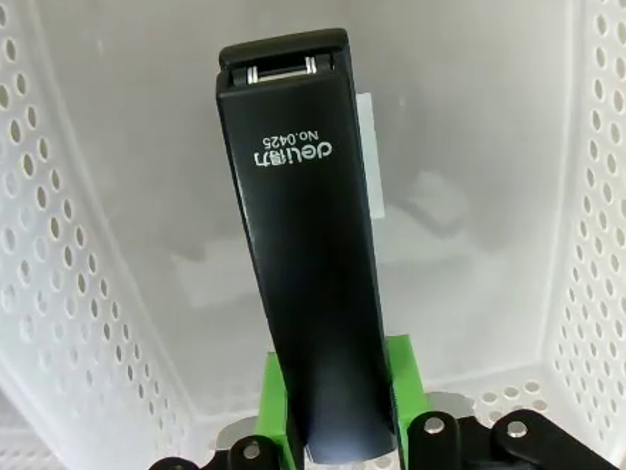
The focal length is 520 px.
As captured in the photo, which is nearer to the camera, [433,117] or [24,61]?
[24,61]

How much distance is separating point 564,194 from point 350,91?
134mm

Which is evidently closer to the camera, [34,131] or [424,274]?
[34,131]

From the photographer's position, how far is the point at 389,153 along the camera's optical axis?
0.591ft

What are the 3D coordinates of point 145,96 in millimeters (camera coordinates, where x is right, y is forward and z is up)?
(-56, 161, 46)

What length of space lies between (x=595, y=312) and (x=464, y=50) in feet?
0.392

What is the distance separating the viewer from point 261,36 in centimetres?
15.4

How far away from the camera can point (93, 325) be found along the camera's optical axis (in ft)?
0.588

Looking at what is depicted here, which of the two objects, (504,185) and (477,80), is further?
(504,185)

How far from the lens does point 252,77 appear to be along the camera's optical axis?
10.2cm

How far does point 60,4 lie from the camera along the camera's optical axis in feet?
0.464

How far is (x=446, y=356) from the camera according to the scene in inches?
9.48

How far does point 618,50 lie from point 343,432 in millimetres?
146

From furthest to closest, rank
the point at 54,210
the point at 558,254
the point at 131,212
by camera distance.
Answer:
the point at 558,254 → the point at 131,212 → the point at 54,210

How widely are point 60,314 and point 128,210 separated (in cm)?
4.7

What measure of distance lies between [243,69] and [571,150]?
0.138m

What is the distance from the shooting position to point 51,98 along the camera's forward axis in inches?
6.20

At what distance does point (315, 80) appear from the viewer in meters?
0.097

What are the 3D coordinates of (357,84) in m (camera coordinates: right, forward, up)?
(0.015, 0.165, 0.049)

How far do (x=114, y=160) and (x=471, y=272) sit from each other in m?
0.150

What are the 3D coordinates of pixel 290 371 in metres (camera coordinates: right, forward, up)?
(-0.006, 0.126, -0.034)

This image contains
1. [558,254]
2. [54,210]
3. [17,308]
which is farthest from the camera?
[558,254]

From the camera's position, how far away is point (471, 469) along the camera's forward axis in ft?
0.323
